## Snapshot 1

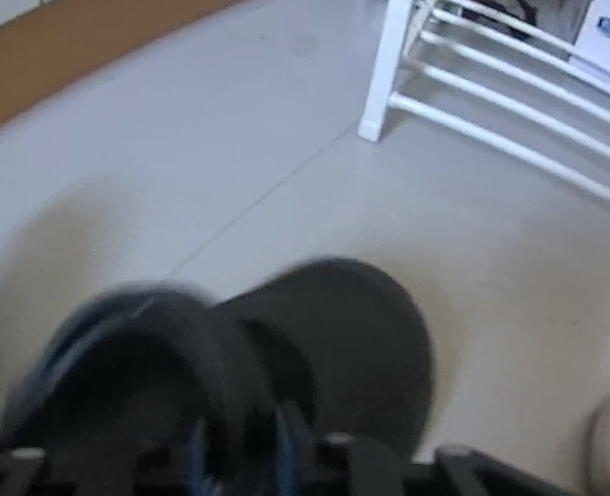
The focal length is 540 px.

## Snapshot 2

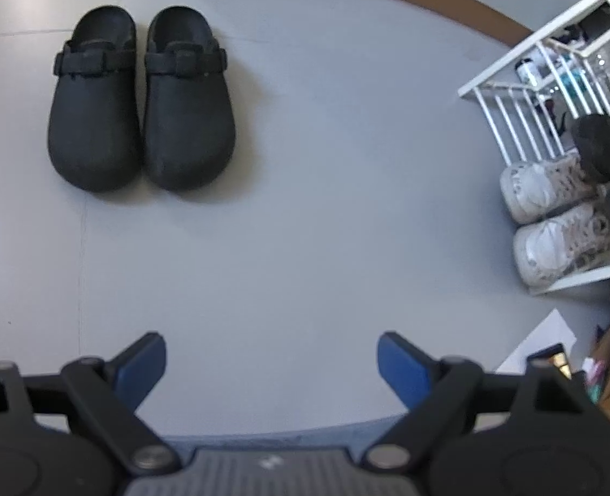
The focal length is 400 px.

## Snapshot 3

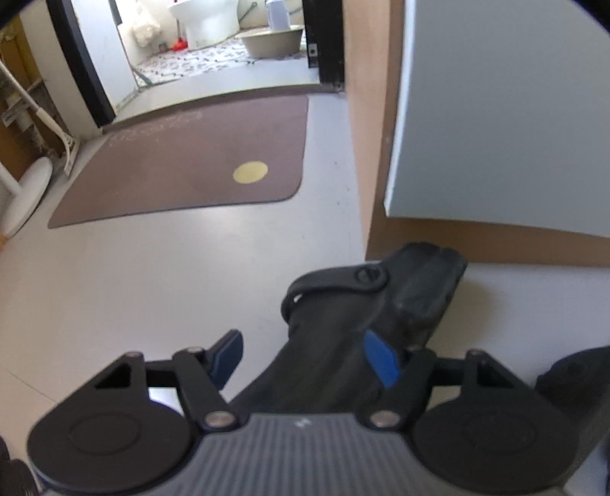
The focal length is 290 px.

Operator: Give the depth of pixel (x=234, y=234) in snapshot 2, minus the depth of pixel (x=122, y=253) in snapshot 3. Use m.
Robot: 0.129m
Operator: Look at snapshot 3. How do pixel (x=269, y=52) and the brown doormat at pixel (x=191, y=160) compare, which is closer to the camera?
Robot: the brown doormat at pixel (x=191, y=160)
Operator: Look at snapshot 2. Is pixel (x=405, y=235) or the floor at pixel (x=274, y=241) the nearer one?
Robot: the floor at pixel (x=274, y=241)
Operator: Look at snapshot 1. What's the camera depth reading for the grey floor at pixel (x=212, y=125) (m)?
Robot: 0.414m
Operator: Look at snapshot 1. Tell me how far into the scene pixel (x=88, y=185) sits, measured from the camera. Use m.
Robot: 0.363m
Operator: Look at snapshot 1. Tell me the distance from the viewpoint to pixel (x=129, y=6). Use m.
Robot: 0.431m
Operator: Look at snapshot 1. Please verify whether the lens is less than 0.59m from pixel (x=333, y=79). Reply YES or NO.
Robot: YES
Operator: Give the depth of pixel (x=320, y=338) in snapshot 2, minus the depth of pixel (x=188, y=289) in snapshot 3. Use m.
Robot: 0.181m
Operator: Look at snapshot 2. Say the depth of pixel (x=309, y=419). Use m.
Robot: 0.469m
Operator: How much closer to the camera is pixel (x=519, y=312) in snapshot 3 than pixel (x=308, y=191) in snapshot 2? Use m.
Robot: 0.277m
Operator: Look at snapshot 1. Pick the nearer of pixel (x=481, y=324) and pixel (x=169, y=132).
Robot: pixel (x=481, y=324)
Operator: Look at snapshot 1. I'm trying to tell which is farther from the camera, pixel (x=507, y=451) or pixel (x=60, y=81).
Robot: pixel (x=60, y=81)
